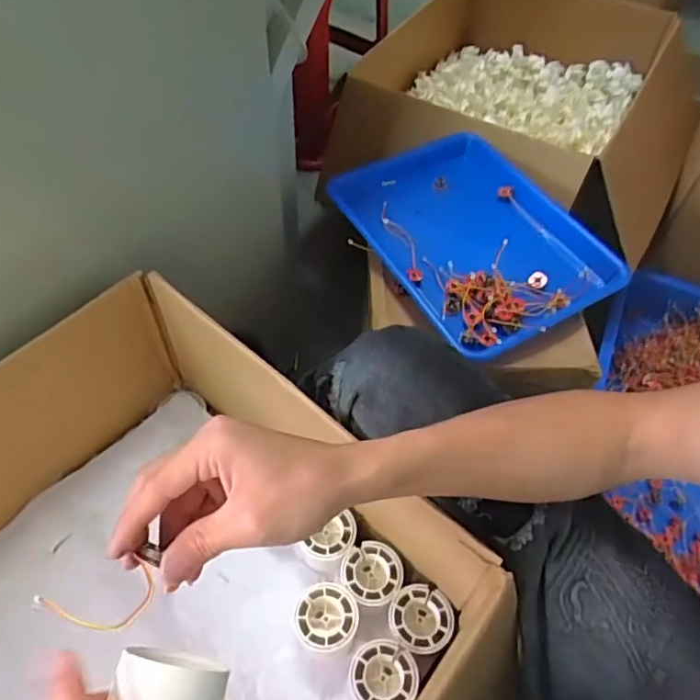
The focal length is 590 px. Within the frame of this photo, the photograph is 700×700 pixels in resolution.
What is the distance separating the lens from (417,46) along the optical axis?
120.5 centimetres

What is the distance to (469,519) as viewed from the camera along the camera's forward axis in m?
0.432

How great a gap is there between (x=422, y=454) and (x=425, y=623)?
0.235 metres

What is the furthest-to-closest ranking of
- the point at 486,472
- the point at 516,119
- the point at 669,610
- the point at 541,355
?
the point at 516,119 → the point at 541,355 → the point at 669,610 → the point at 486,472

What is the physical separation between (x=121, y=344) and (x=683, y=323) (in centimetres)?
97.7

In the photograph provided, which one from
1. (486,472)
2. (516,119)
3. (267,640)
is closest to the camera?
(486,472)

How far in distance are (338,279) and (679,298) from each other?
62.2cm

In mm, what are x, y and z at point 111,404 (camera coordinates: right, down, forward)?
(-254, 58, 625)

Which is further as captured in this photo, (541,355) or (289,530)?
(541,355)

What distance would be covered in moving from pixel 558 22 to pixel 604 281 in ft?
2.710

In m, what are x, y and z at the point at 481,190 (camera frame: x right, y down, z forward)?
(0.182, -0.220, 0.823)

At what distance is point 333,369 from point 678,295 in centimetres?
84.4

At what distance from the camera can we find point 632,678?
0.411m

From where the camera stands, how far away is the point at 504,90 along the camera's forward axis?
125.2cm

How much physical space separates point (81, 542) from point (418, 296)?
451mm

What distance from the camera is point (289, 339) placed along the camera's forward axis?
42.72 inches

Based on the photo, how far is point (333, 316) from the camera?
111.9 cm

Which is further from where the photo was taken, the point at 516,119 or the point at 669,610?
the point at 516,119

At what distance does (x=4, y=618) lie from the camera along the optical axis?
1.752 feet

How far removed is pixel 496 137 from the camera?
84.8 cm

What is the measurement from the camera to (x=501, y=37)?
1257mm

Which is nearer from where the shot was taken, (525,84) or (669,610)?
(669,610)

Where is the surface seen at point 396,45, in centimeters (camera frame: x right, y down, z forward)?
(8.9, -58.9, 115.6)
